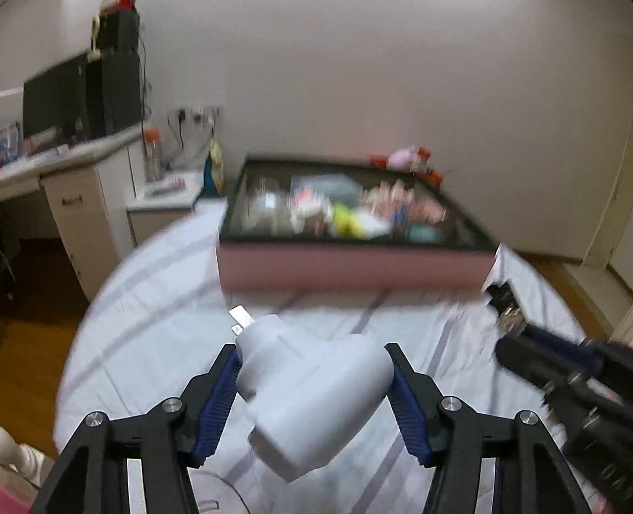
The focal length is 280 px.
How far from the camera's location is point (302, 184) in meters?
0.371

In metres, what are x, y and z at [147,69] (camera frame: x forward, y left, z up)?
(0.934, 0.783, 0.912)

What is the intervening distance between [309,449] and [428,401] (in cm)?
4.1

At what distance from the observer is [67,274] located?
1.155m

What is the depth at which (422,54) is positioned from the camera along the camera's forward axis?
1063 mm

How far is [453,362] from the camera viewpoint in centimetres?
19.6

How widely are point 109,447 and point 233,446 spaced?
0.096 m

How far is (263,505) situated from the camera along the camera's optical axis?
10.1 centimetres

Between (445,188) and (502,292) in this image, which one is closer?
(502,292)

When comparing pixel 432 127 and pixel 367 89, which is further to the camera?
pixel 432 127

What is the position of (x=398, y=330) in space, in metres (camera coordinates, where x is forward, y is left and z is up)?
(0.221, -0.068, -0.060)

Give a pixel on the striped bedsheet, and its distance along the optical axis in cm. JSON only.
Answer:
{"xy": [169, 304], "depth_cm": 21.1}

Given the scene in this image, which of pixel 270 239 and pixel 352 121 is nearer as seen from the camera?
pixel 270 239

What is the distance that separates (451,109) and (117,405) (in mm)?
1665

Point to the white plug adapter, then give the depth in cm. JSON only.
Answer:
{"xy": [311, 400], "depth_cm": 7.8}

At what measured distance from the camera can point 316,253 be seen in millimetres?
230

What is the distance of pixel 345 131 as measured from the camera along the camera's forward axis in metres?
1.278

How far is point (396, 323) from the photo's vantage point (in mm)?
228

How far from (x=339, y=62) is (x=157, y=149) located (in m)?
0.927
